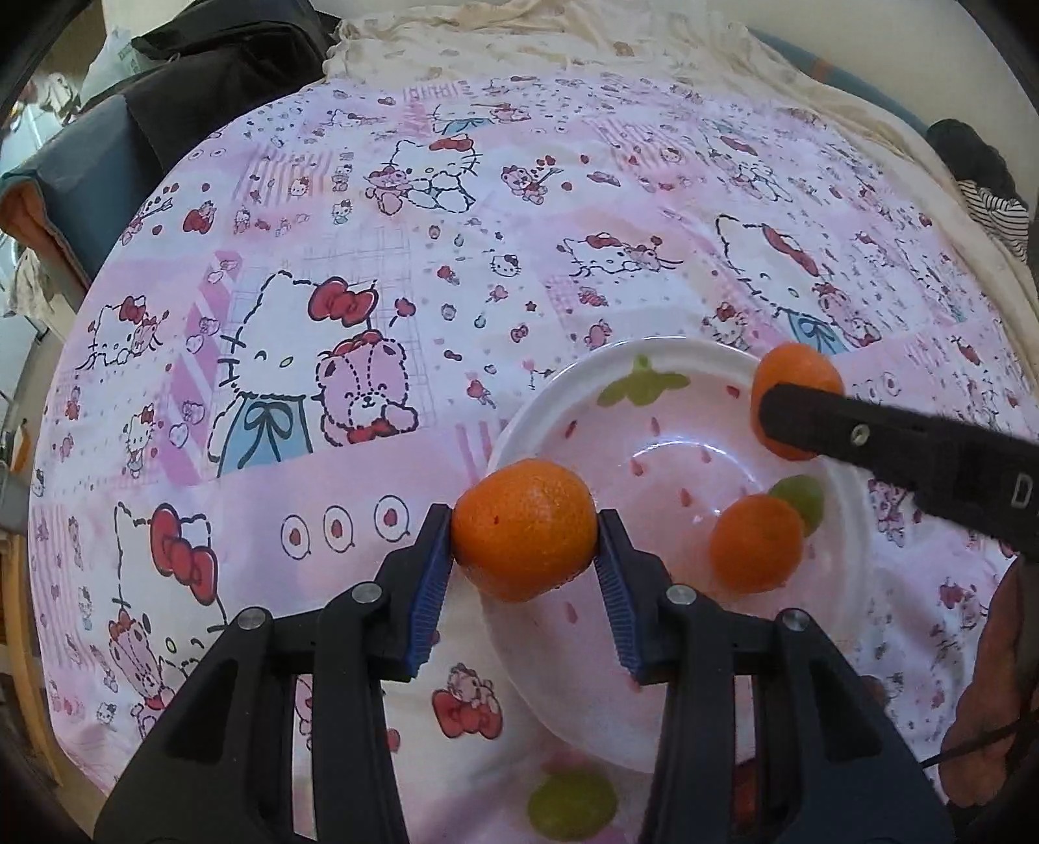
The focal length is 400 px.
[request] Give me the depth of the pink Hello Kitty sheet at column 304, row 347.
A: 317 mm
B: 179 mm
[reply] B
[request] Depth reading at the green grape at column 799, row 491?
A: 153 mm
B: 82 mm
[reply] A
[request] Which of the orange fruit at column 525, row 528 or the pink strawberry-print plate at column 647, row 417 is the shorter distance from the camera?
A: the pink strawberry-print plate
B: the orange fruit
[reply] B
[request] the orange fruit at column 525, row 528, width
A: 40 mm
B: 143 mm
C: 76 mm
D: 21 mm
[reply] A
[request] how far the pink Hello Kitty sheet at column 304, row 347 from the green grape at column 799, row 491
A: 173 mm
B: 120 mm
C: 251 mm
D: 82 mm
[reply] C
